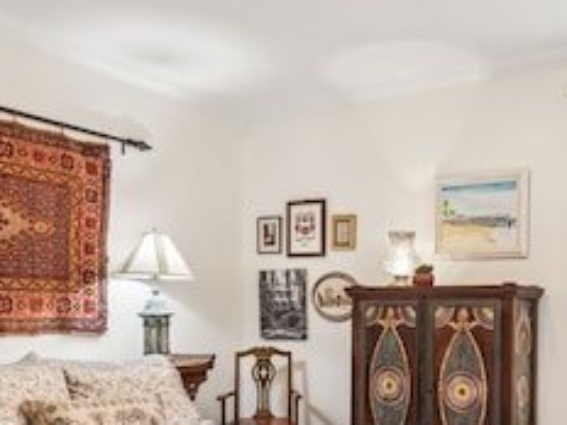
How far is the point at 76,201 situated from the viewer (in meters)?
4.05

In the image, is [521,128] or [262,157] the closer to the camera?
[521,128]

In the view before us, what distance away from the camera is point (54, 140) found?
4.00 metres

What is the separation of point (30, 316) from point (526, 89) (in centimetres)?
303

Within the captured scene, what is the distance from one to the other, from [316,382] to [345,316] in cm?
52

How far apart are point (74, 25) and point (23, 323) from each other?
155cm

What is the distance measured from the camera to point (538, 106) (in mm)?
4018

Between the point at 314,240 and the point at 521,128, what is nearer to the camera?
the point at 521,128

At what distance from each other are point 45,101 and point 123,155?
1.77 feet

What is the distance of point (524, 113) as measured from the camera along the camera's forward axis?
160 inches

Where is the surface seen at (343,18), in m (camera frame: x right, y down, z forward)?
(0.32, -0.95, 3.63)

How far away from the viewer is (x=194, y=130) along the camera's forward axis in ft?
16.2

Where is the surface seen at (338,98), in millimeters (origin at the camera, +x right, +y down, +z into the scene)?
(400, -746, 4856)

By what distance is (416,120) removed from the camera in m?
4.51

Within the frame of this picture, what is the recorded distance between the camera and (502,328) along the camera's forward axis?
137 inches

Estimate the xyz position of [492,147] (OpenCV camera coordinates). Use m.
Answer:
(1.27, -0.38, 4.16)

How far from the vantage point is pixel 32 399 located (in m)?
2.73

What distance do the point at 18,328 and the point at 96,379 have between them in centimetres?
93

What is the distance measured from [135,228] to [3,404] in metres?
1.85

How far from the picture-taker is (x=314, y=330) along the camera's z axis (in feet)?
15.7
